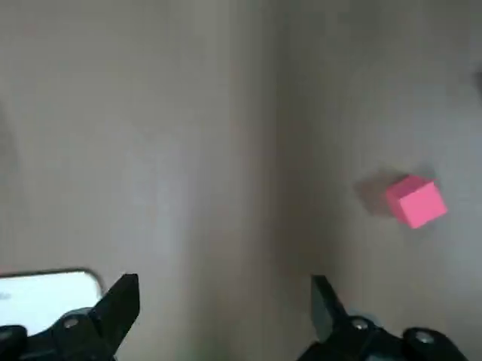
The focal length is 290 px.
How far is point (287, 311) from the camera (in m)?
0.581
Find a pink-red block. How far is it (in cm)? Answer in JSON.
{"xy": [416, 201], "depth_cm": 46.3}
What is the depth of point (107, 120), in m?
0.506
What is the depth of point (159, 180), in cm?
52.8
